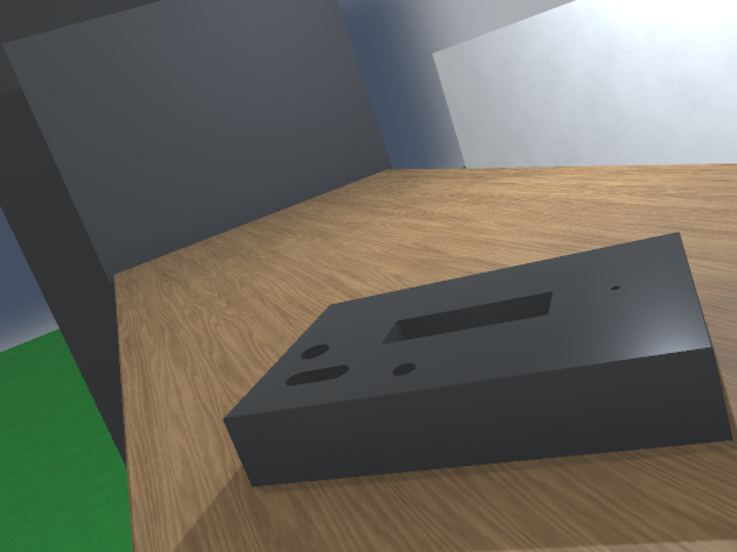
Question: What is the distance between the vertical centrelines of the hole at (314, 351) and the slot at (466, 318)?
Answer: ~8.2 centimeters

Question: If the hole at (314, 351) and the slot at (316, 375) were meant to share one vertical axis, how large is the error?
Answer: ~3.3 centimeters

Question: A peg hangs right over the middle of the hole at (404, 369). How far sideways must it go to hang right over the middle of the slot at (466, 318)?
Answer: ~5.0 centimeters

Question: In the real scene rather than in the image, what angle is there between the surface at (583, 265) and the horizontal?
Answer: ~0°

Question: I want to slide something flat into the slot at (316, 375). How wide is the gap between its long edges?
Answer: ~1.4 centimeters

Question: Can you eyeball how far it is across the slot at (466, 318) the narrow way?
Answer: ~2.8 centimeters

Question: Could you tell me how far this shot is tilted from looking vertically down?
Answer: ~75°

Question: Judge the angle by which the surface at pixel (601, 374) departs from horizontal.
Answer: ~90°

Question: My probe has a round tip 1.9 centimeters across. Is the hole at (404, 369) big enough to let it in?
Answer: no

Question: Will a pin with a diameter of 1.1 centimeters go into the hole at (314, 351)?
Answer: yes

